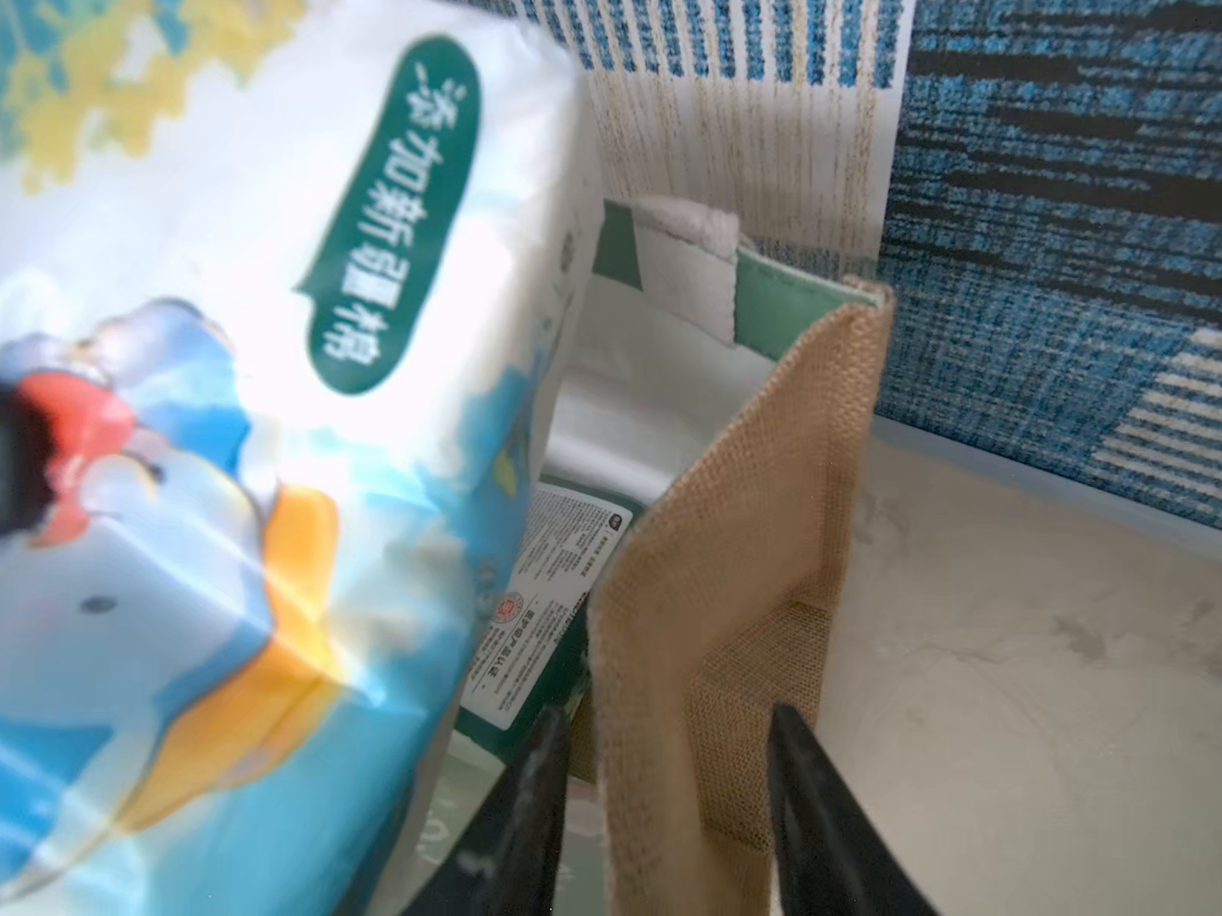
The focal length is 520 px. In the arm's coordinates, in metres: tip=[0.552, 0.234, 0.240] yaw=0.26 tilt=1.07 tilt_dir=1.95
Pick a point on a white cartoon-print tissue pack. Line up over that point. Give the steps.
White cartoon-print tissue pack: at (176, 392)
Where the gripper would land: (756, 801)
Error right in the image ~ -0.064 m
Error up in the image ~ 0.039 m
Image right, in the arm's axes = (cos(yaw), sin(yaw)) = (cos(0.26), sin(0.26)) = (0.966, 0.257)
Image up, in the arm's axes = (-sin(yaw), cos(yaw)) = (-0.257, 0.966)
Move = error right * image right + error up * image up = -0.064 * (0.966, 0.257) + 0.039 * (-0.257, 0.966) = (-0.072, 0.021) m
Target = tip + move = (0.552, 0.234) + (-0.072, 0.021) = (0.480, 0.255) m
Length of the move = sqrt((-0.072)**2 + 0.021**2) = 0.075 m
Lined up already (within 0.02 m)? 0.075 >= 0.02, so no
